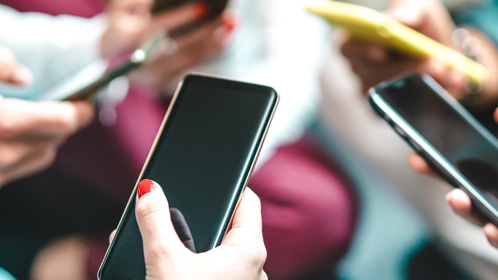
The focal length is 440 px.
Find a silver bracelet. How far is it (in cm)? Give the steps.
Position in the image: (471, 54)
Opposite edges: (465, 29), (473, 102)
Size in pixels = sqrt((473 - 465)^2 + (102 - 29)^2) = 73 px
True size ≈ 6.8 cm
Depth = focal length * true size / size in pixels = 440 * 6.8 / 73 = 41.0 cm
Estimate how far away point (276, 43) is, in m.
0.393
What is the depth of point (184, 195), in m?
0.183
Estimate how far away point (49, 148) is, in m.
0.289
